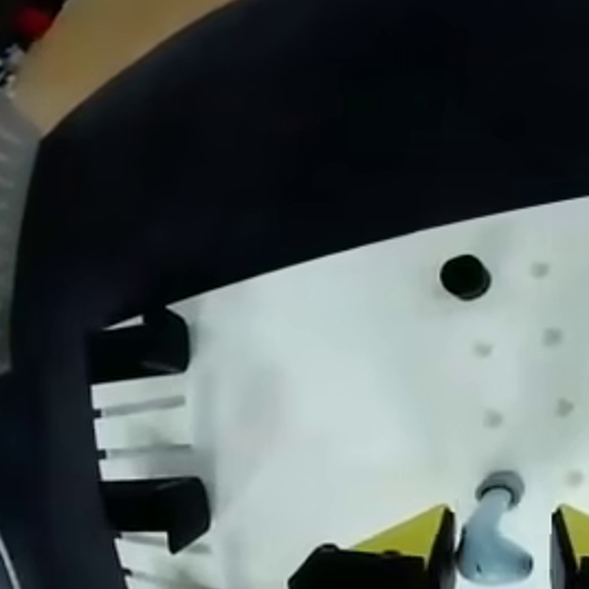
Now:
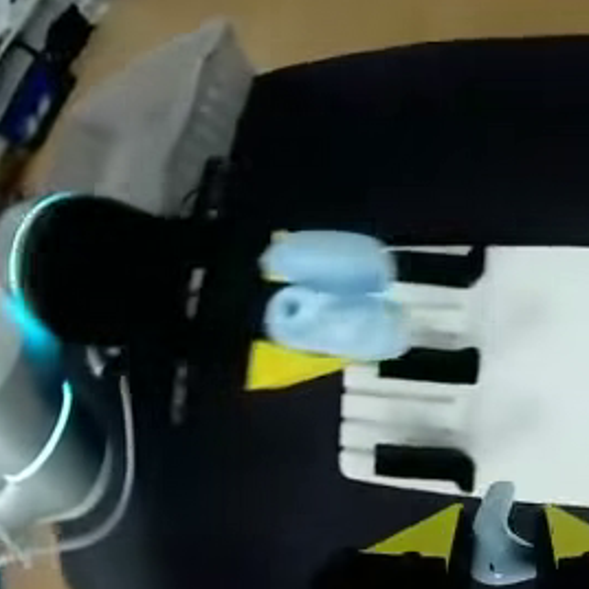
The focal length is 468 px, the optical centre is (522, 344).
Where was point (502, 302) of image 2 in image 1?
[228, 384]
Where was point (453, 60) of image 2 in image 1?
[195, 37]
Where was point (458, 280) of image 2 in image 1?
[147, 366]
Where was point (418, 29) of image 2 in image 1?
hidden
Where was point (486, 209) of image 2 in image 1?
[207, 230]
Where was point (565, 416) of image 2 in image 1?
hidden
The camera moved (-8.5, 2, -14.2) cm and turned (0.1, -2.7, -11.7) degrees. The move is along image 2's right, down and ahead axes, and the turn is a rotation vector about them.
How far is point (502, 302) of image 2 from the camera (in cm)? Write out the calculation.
Same point in image 1: (228, 384)
Lens distortion: too large to triangulate
Estimated depth: about 28.8 cm
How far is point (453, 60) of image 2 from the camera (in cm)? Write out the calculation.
Same point in image 1: (195, 37)
Lens distortion: too large to triangulate
Estimated depth: about 32.4 cm
